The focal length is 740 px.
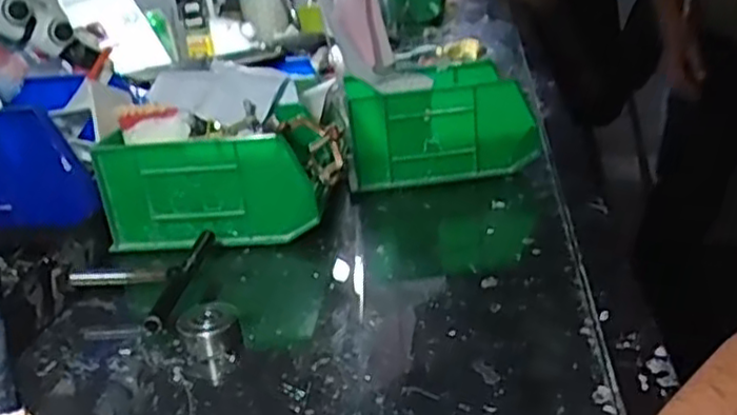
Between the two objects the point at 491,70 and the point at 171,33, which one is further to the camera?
the point at 171,33

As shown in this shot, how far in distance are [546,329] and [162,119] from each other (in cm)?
32.5

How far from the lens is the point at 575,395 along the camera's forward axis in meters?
0.370

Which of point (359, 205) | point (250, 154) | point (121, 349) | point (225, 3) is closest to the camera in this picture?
point (121, 349)

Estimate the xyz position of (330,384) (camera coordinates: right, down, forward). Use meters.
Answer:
(-0.021, 0.095, 0.396)

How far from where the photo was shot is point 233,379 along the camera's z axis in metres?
0.409

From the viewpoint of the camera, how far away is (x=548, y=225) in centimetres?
54.8

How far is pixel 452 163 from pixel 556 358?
28.1 centimetres

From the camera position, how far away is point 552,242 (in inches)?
20.73

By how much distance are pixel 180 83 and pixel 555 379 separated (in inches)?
15.15

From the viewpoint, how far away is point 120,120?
0.582 metres

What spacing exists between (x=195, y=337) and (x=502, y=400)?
18.0 centimetres

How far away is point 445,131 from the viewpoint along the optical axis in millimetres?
638

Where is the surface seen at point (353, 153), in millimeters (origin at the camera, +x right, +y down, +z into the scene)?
(-14, -49, 670)

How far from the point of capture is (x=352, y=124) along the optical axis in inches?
25.65

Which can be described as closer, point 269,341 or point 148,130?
point 269,341

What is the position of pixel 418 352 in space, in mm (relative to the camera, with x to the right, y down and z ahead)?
(28, 81, 416)

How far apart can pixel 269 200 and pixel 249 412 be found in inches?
8.11

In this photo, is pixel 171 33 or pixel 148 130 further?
pixel 171 33

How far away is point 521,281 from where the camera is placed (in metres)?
0.479

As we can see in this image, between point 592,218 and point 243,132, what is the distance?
0.278 m

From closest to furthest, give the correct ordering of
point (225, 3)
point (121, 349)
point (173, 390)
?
1. point (173, 390)
2. point (121, 349)
3. point (225, 3)

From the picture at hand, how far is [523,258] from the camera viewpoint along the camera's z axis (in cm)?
50.4
